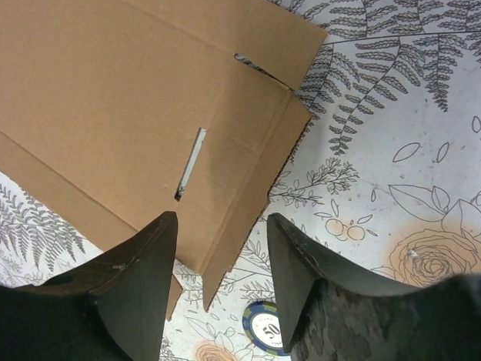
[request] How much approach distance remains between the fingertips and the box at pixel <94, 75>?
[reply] around 0.10m
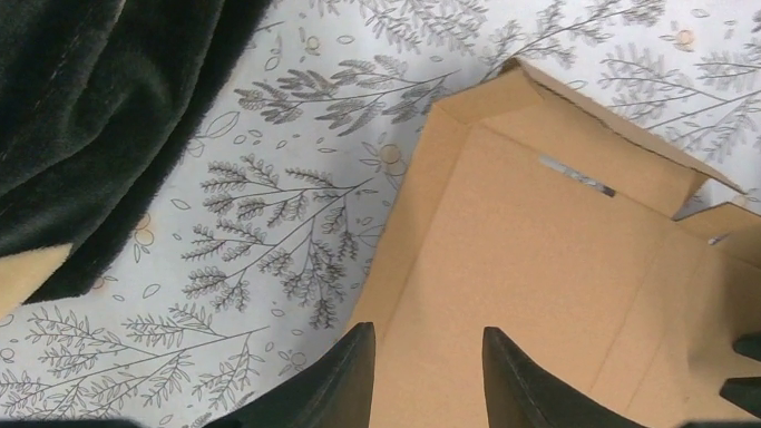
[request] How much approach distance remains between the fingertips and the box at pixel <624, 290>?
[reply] around 0.09m
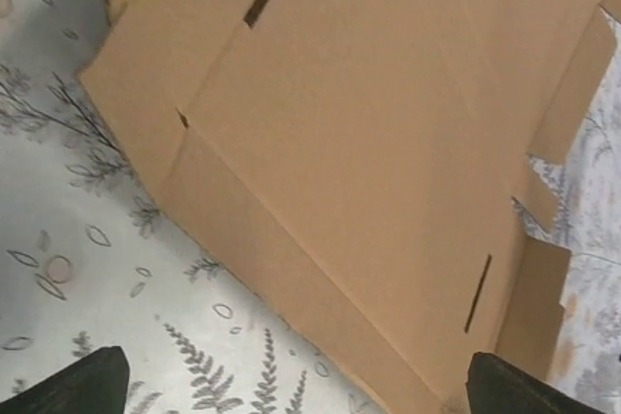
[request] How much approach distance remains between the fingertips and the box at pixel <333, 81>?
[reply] around 0.12m
